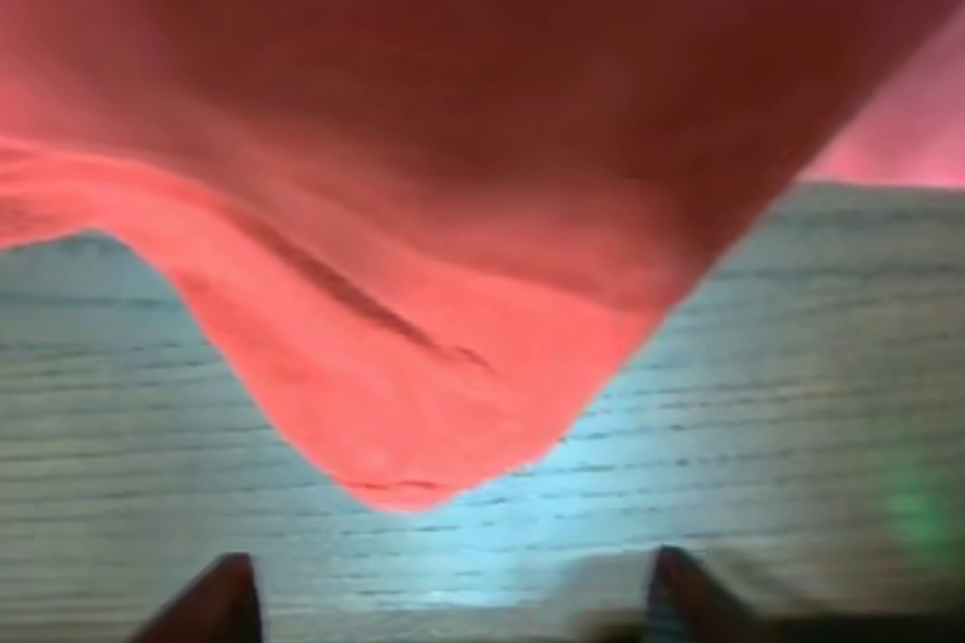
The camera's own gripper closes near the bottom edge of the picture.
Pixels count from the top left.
Query: Tell me how much farther the gripper must advance to line up with the red cloth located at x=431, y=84. Use centimetres. Number only.
Result: 4.4
Query: Would you say the end effector should go up or down, in its camera view, to point directly at the red cloth?
Result: up
